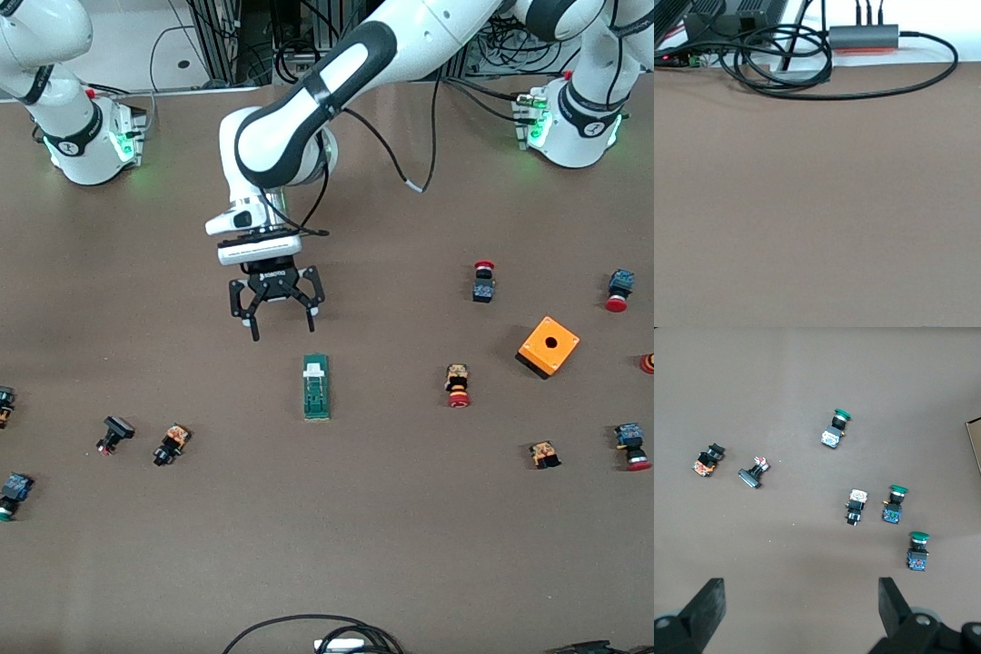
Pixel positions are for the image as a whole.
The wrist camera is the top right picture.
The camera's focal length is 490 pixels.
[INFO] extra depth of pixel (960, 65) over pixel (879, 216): 18.7 cm
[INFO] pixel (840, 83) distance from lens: 61.0 cm
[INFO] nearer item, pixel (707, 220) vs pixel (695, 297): pixel (695, 297)
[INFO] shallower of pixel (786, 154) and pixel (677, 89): pixel (786, 154)
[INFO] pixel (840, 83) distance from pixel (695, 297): 32.8 cm
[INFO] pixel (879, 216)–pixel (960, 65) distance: 28.1 cm
